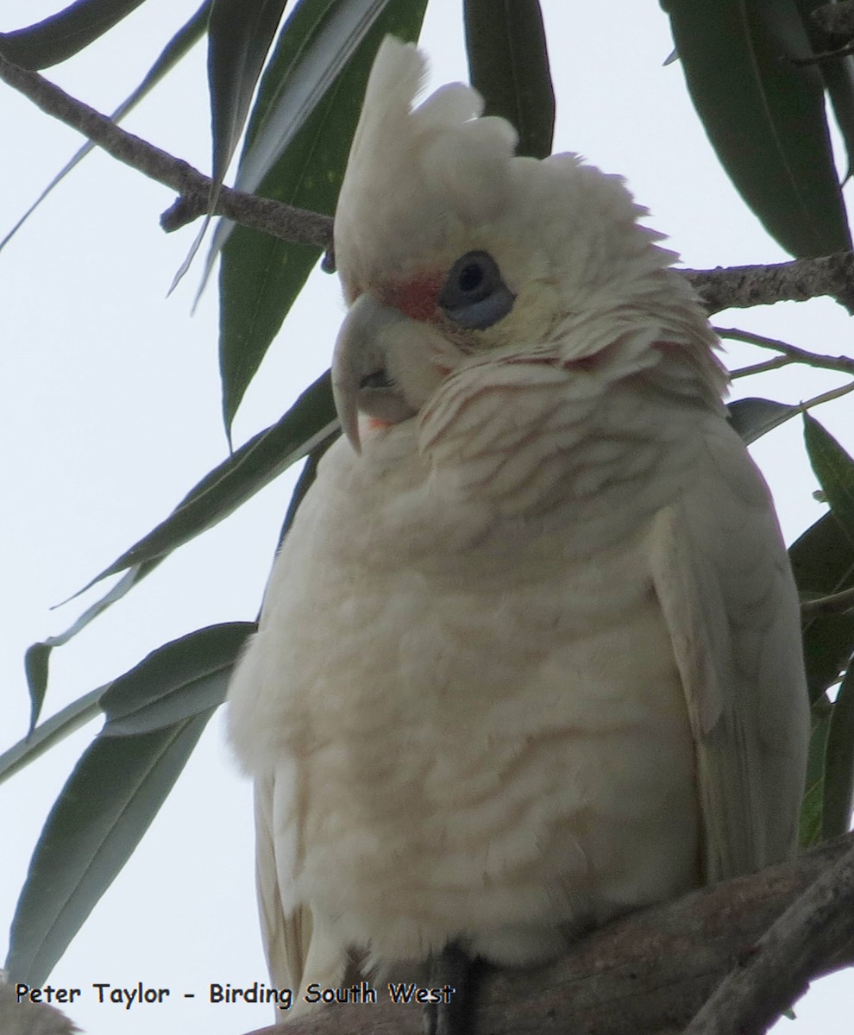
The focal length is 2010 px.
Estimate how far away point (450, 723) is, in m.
0.546
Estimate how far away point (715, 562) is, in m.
0.555
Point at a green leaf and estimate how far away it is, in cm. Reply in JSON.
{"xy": [92, 839], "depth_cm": 65.0}
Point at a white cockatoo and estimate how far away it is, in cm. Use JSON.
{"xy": [511, 574], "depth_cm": 55.0}
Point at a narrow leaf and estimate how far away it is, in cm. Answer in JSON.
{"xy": [239, 477], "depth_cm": 64.8}
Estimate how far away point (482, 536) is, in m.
0.552
